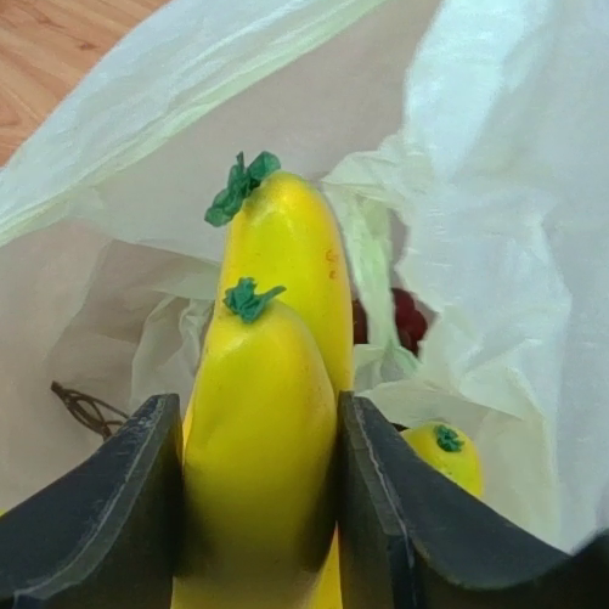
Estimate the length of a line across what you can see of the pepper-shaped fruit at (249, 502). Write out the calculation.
Real size: about 2.4 cm
Edge pixels: (184, 497), (331, 510)
Size in pixels = sqrt((331 - 184)^2 + (510 - 497)^2) = 148 px
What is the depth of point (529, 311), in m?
0.191
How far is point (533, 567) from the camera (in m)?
0.071
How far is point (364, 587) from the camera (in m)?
0.102
